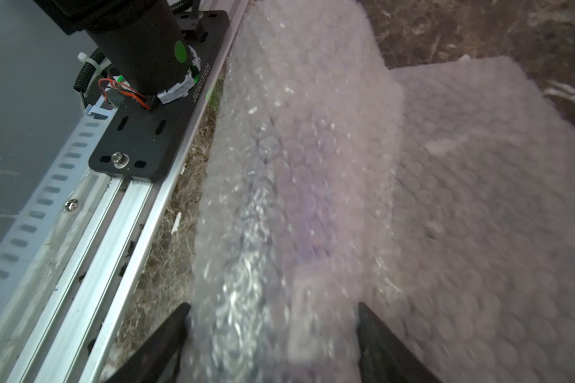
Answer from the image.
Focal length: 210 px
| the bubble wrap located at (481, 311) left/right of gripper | Right |
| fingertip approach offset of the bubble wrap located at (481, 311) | 1.1 centimeters |
